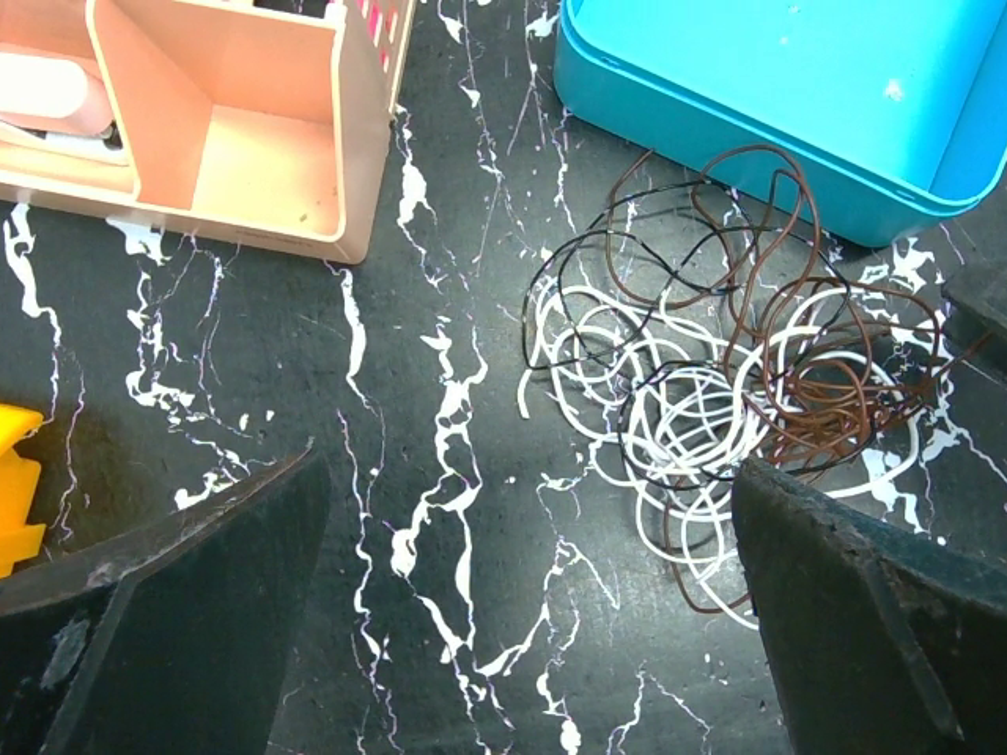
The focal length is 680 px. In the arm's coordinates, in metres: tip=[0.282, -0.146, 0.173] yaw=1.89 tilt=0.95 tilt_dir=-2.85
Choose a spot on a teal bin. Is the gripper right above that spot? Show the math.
Teal bin: at (885, 85)
Spot straight below the gripper: (517, 447)
Offset right in the image ≈ 0.171 m
Offset up in the image ≈ 0.170 m
Image right, in the arm's axes = (cos(yaw), sin(yaw)) = (cos(1.89), sin(1.89)) = (-0.314, 0.949)
Image up, in the arm's axes = (-sin(yaw), cos(yaw)) = (-0.949, -0.314)
Move = offset right * image right + offset up * image up = 0.171 * (-0.314, 0.949) + 0.170 * (-0.949, -0.314) = (-0.215, 0.109) m
Goal = tip + move = (0.282, -0.146) + (-0.215, 0.109) = (0.067, -0.037) m
Length of the move = sqrt((-0.215)^2 + 0.109^2) = 0.241 m
Lined up (within 0.02 m)? 0.241 >= 0.02, so no
